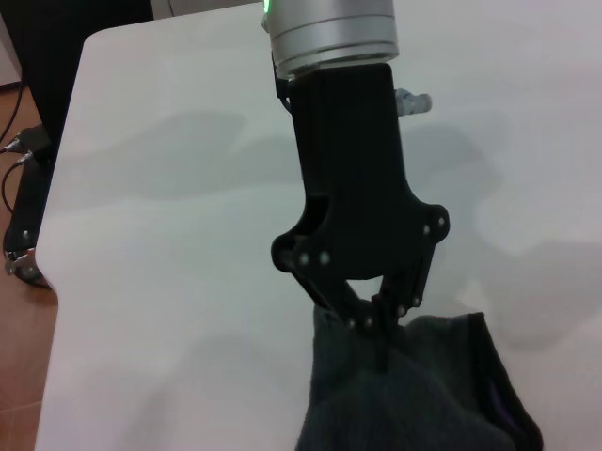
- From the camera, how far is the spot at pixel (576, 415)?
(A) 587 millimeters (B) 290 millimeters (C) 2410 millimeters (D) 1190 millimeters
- B
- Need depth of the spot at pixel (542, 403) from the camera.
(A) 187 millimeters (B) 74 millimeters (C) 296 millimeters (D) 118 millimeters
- C
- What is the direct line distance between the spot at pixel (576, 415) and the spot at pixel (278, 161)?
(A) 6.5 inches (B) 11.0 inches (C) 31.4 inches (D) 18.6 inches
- B
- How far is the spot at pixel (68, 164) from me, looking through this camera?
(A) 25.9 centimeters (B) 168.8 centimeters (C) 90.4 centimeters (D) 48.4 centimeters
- D
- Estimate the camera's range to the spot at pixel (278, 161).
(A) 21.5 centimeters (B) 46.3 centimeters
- B
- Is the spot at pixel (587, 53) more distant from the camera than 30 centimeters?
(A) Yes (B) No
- A
